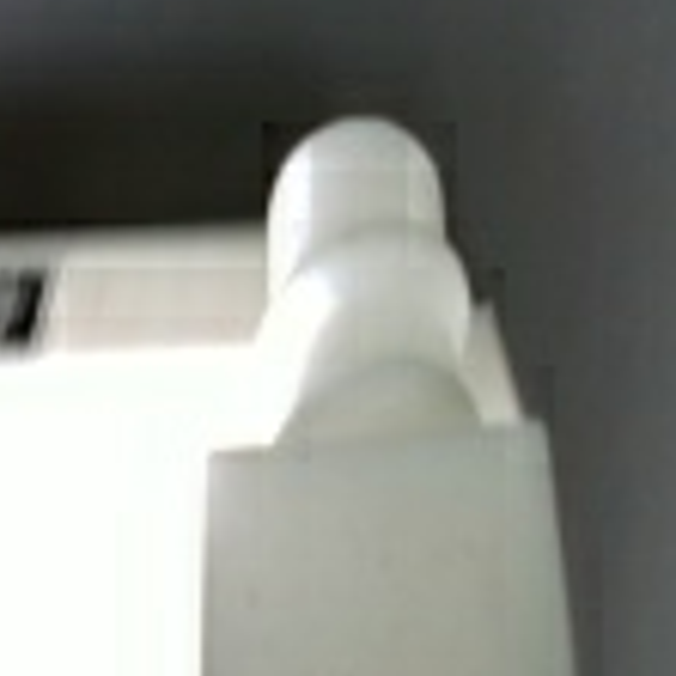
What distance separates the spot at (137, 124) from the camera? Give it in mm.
193 millimetres
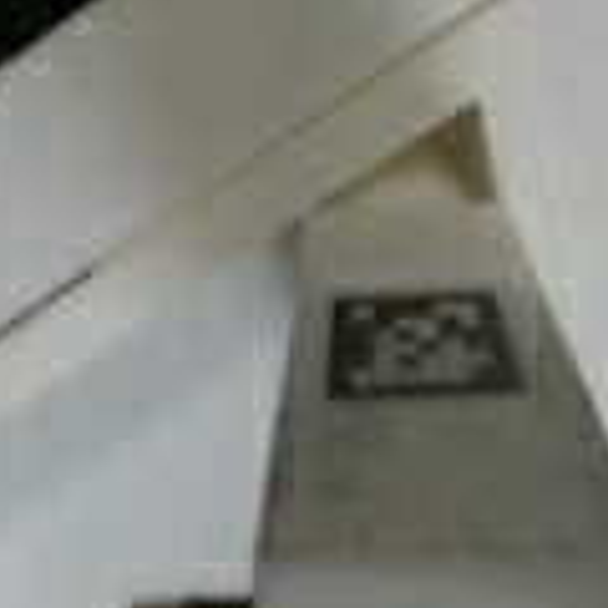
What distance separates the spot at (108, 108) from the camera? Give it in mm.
123 millimetres
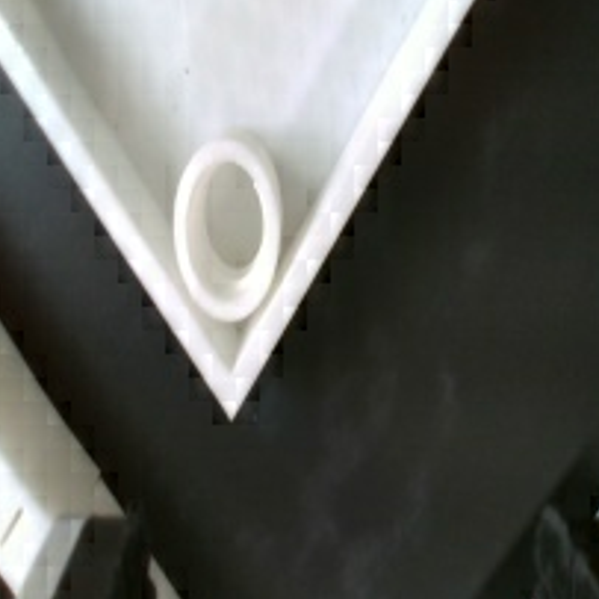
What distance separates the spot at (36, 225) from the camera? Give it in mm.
170 millimetres
